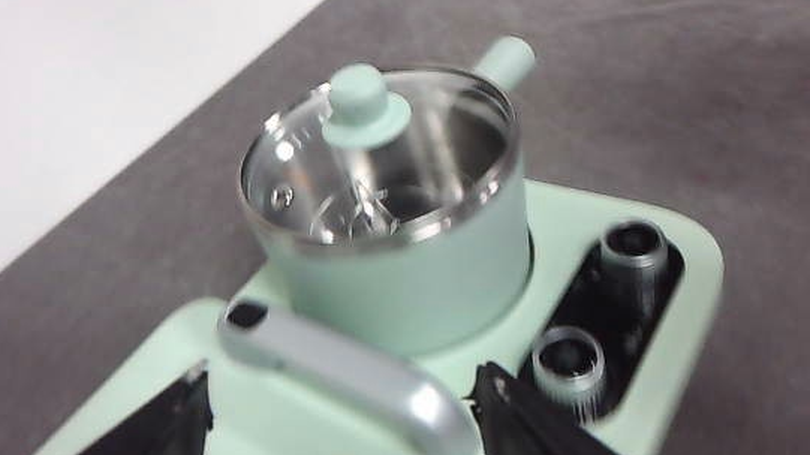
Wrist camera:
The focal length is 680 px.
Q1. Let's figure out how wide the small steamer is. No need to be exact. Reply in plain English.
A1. 14 cm wide.

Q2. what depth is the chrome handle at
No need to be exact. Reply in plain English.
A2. Depth: 29 cm.

